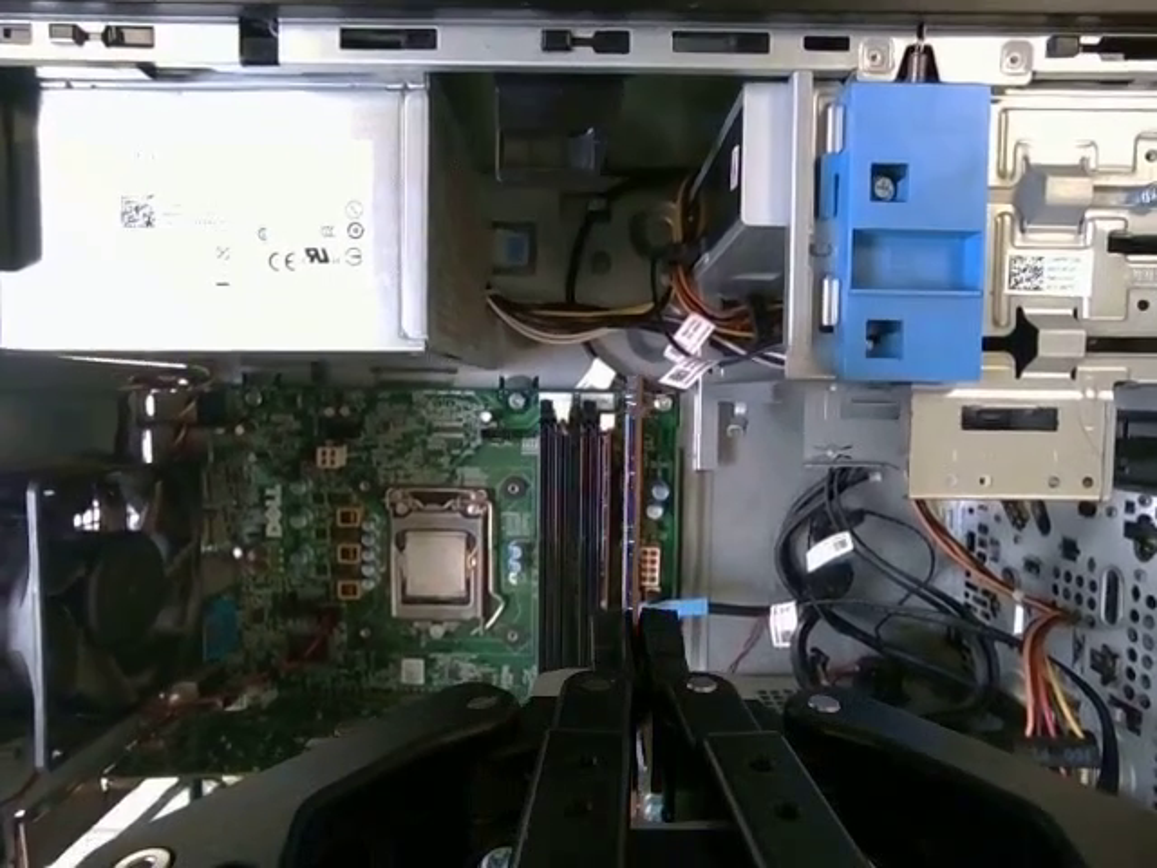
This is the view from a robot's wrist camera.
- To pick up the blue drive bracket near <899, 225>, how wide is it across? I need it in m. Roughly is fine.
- 0.04m
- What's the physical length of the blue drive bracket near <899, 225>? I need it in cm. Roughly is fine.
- 8cm
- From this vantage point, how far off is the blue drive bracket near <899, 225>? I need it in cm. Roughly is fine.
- 20cm
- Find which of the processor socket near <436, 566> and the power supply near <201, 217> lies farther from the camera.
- The processor socket
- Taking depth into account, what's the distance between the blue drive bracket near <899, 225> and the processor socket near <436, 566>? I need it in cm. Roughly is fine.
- 26cm
